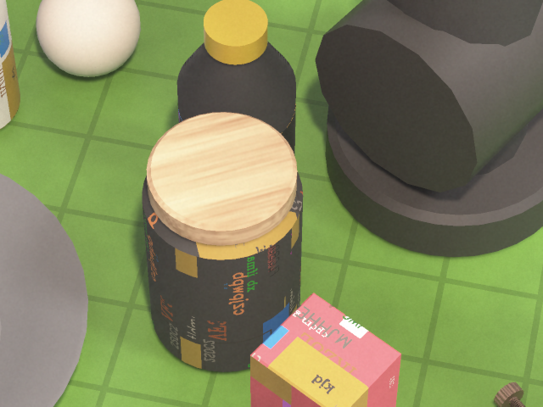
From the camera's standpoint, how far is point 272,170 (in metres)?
0.896

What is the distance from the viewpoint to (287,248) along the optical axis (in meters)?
0.909

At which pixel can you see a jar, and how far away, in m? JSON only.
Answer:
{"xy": [221, 237], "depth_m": 0.882}

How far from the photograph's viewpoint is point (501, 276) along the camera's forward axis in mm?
1009

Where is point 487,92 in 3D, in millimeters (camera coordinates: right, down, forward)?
(101, -52, 925)

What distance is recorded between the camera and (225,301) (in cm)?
91.8

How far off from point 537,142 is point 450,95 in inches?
4.61

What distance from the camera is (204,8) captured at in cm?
111.9

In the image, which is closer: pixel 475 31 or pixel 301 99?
pixel 475 31

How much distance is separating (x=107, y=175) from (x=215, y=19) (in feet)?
0.523

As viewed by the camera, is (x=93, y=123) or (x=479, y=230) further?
(x=93, y=123)

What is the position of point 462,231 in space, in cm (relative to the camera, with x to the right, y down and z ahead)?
(9.6, 1.4, 99.4)

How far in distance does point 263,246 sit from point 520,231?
0.574 ft

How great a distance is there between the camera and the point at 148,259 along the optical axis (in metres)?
0.934

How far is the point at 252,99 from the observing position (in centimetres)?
93.1

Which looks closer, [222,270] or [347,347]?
[347,347]

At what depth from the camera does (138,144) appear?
1.060m

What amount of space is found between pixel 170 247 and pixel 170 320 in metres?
0.065
